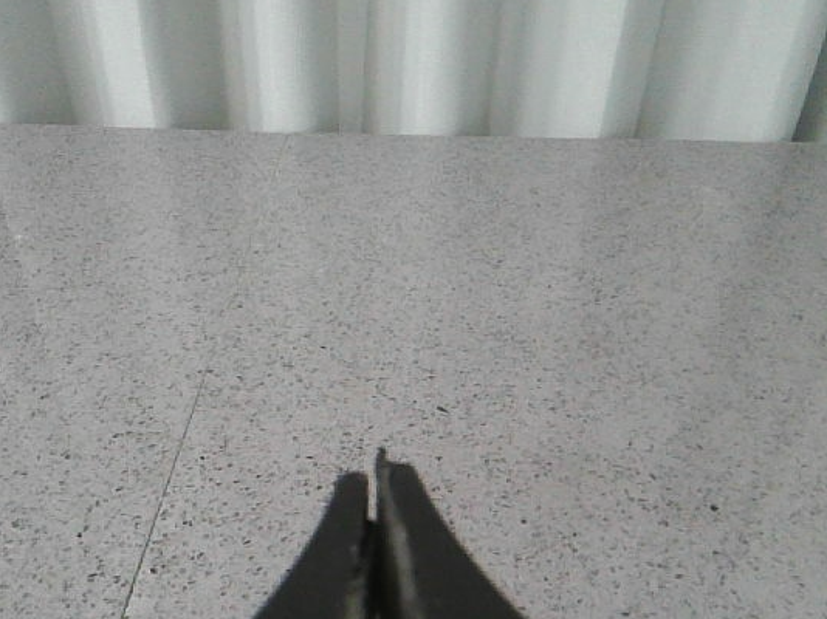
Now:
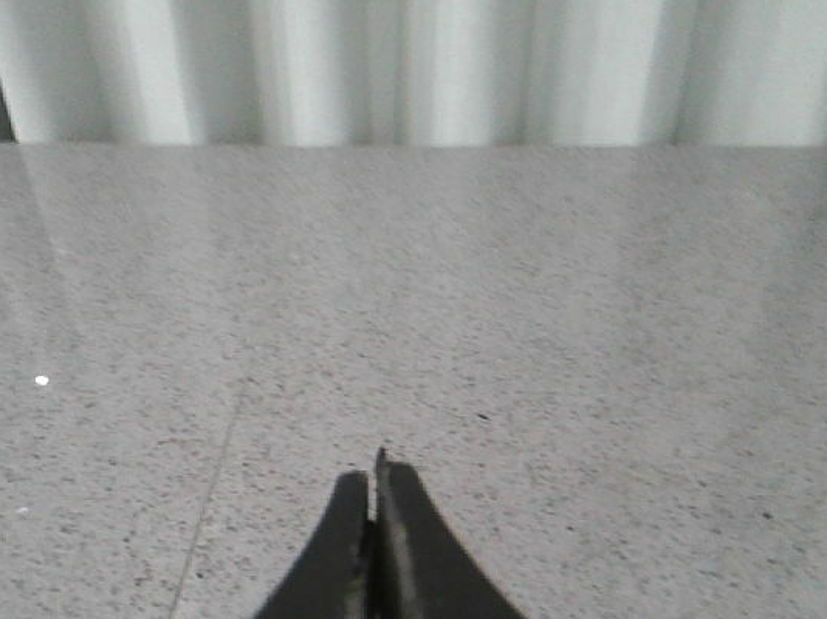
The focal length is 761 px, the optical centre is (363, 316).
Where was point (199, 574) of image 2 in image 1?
[153, 570]
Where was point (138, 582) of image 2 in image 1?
[91, 578]
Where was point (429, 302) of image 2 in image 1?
[391, 294]
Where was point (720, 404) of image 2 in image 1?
[673, 398]
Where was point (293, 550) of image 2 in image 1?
[250, 544]
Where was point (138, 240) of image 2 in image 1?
[98, 227]
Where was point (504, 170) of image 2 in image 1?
[469, 161]
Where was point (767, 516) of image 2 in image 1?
[713, 508]
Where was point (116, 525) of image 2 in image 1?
[69, 520]
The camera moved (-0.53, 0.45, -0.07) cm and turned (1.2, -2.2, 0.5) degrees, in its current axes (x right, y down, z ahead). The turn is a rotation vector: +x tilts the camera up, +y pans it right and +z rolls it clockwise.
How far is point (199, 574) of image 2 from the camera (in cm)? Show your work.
Same point in image 1: (153, 570)
Lens distortion: small
Without the rotation = (153, 570) rotated by (-1.2, 2.2, -0.5) degrees = (185, 587)
Parallax in x = 185 - 199 = -14 px
Pixels from centre = 185 - 363 = -178 px
Depth = (focal length · move right - pixels from centre · move ahead) / parallax = (761 · (-0.53) - (-178) · (-0.07)) / (-14) = (-403.33 - 12.46) / (-14) = -415.79 / (-14) = 29.7 cm
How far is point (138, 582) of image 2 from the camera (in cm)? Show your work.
Same point in image 1: (91, 578)
Lens distortion: small
Without the rotation = (91, 578) rotated by (-1.2, 2.2, -0.5) degrees = (124, 595)
Parallax in x = 124 - 138 = -14 px
Pixels from centre = 124 - 363 = -239 px
Depth = (focal length · move right - pixels from centre · move ahead) / parallax = (761 · (-0.53) - (-239) · (-0.07)) / (-14) = (-403.33 - 16.73) / (-14) = -420.06 / (-14) = 30.0 cm
